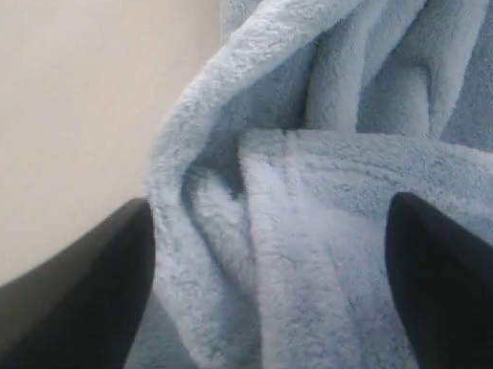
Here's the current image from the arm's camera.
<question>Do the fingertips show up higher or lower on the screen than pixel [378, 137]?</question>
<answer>Lower</answer>
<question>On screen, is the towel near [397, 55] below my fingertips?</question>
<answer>No</answer>
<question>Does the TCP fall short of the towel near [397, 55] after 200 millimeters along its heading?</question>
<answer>No</answer>
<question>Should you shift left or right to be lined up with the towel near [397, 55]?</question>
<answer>Right</answer>
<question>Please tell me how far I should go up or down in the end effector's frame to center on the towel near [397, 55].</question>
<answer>Up: 30 millimeters</answer>
